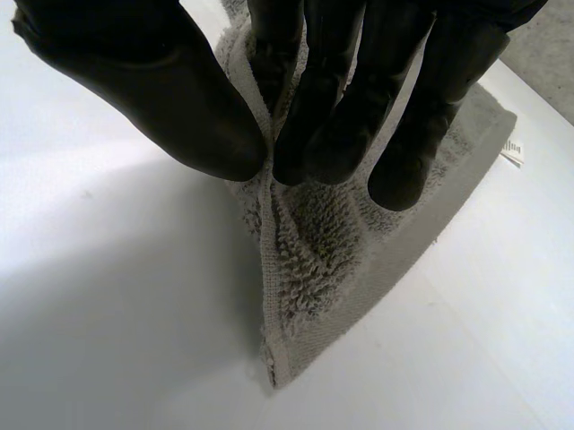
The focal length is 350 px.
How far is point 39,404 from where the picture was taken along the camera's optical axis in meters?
0.09

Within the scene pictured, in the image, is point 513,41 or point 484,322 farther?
point 513,41

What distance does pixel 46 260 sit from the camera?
111mm

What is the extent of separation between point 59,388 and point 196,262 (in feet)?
0.18

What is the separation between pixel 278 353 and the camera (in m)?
0.12

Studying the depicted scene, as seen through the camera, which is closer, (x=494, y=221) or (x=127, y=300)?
(x=127, y=300)

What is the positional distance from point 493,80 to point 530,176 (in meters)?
0.23

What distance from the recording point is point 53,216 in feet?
0.39

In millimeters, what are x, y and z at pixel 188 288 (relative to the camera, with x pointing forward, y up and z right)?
(125, -27, -34)

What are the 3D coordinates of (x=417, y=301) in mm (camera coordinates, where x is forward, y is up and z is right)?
(167, -43, 63)

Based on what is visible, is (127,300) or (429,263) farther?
(429,263)

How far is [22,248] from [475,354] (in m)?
0.19

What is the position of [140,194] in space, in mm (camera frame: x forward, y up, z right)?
(138, 7, -56)

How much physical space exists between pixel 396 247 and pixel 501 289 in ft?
0.24

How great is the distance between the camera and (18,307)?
101 mm

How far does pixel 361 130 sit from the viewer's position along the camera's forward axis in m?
0.11

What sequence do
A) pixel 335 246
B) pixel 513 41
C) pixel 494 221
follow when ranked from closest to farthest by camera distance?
pixel 335 246
pixel 494 221
pixel 513 41

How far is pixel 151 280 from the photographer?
0.12 metres

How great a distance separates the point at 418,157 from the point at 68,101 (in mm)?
143

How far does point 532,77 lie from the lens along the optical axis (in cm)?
55.6

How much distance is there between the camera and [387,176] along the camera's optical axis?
0.11 metres

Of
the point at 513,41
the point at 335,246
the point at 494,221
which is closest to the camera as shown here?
the point at 335,246

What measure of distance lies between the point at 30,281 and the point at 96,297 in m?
0.02
